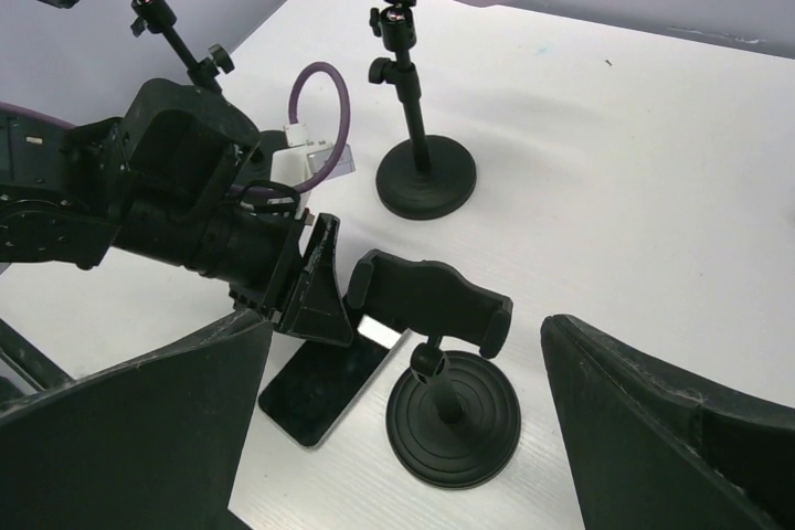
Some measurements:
In a nearest-first ordering of the empty clamp and the phone by distance from the camera, would placing the phone second be correct or wrong?
correct
Rebuilding this photo as paper cutout layers, should the phone be placed in front of the empty clamp?
no
Sliding a ruler held flat across the picture from its top edge downward, which of the empty clamp or the phone does the ruler reach first?
the empty clamp
